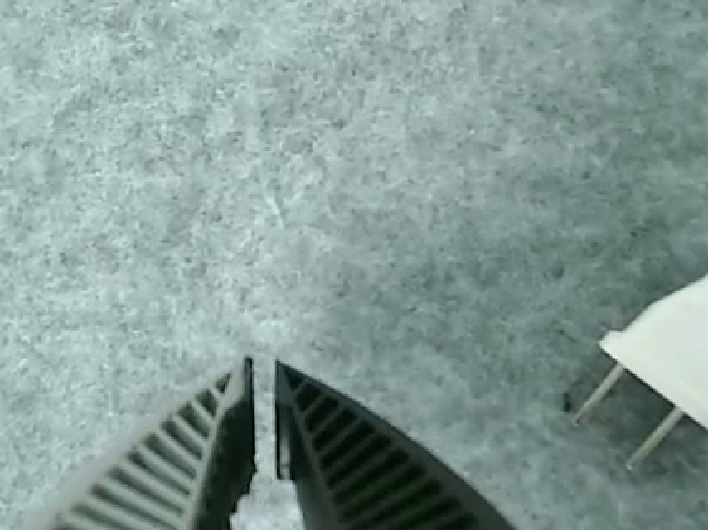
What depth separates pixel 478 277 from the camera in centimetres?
14.4

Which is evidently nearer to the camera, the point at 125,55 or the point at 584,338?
the point at 584,338

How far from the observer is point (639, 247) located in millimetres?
139

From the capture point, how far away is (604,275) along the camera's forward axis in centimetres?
14.0

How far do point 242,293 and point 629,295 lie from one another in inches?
2.95

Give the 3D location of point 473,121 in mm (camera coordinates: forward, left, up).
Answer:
(146, -23, 28)

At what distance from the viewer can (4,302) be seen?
165mm

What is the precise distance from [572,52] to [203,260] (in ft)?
0.275

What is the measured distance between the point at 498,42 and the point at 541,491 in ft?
0.281

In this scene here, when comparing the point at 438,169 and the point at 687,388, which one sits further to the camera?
the point at 438,169

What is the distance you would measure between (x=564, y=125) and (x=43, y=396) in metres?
0.122

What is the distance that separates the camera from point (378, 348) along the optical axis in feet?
0.485

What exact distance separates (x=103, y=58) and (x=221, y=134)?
0.033 meters

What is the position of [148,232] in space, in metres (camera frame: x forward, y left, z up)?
(0.159, 0.044, 0.007)

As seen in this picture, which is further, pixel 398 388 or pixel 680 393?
pixel 398 388

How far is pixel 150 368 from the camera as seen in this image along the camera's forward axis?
0.516ft

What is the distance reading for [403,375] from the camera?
0.147 metres

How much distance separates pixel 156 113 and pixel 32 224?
0.037 m

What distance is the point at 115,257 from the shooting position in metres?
0.160

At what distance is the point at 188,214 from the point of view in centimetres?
15.7

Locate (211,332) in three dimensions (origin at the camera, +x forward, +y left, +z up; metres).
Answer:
(0.155, 0.030, -0.014)
